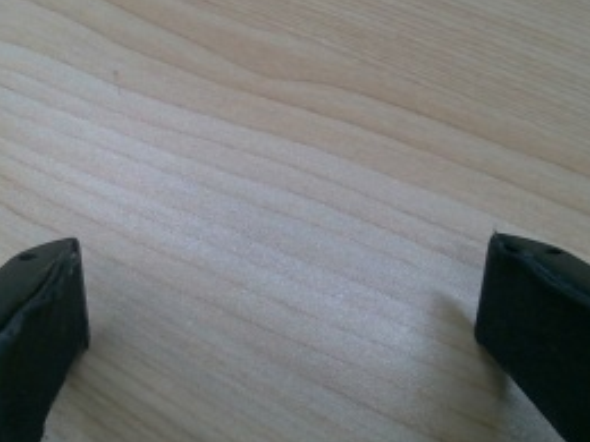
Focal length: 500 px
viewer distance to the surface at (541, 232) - 12.2 cm
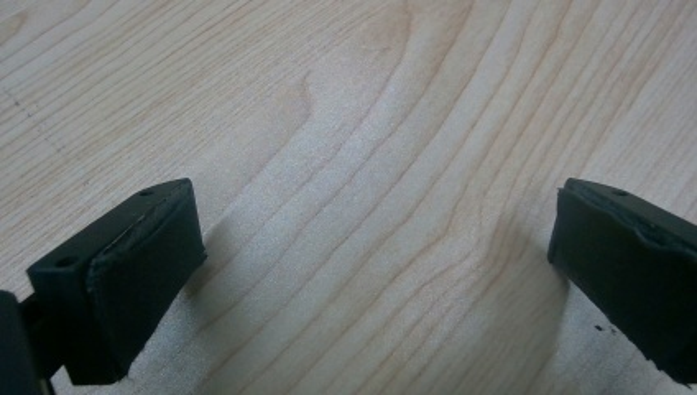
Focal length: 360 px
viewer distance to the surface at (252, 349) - 8.7 cm
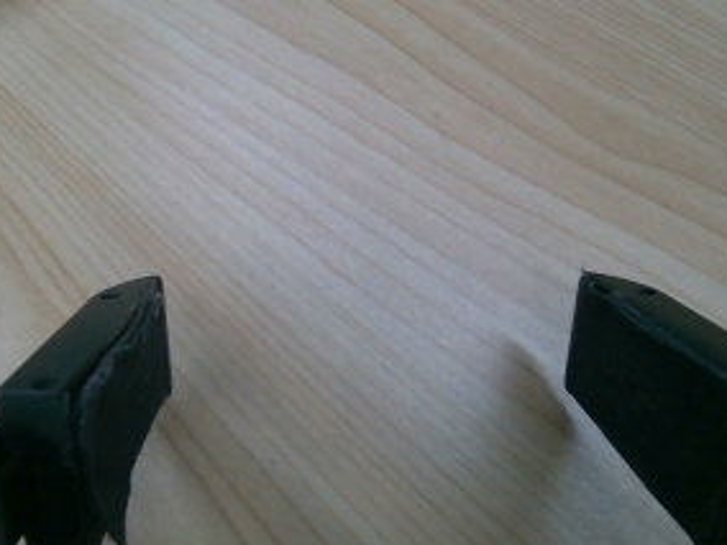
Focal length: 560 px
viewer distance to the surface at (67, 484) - 5.9 cm
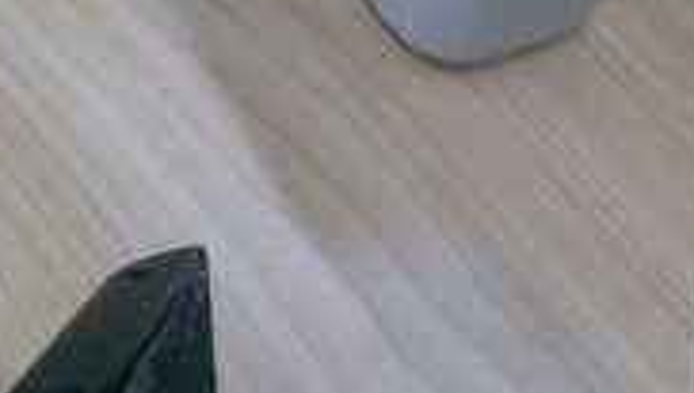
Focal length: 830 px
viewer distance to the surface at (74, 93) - 19.4 cm
